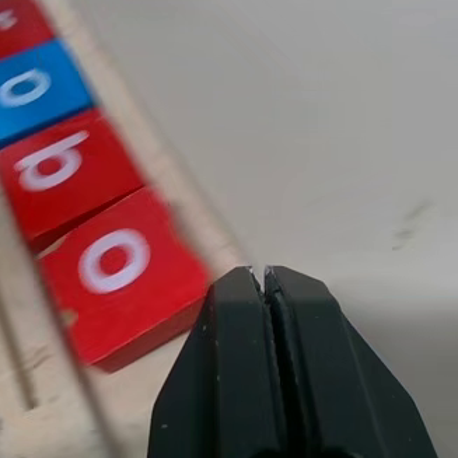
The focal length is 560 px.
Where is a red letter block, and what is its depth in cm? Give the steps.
Location: (126, 285)
Edges: (64, 318), (183, 246)
Apparent span = √((183 − 64)² + (318 − 246)²) = 139 px
True span ≈ 2.9 cm
Depth = focal length × true span / apparent span = 560 × 2.9 / 139 = 11.7 cm
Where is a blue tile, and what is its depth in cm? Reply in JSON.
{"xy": [27, 91], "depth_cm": 15.2}
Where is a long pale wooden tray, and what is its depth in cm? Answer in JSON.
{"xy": [70, 423], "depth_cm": 10.8}
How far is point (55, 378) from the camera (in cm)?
11.3
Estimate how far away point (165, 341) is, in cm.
11.4
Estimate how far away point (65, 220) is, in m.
0.126
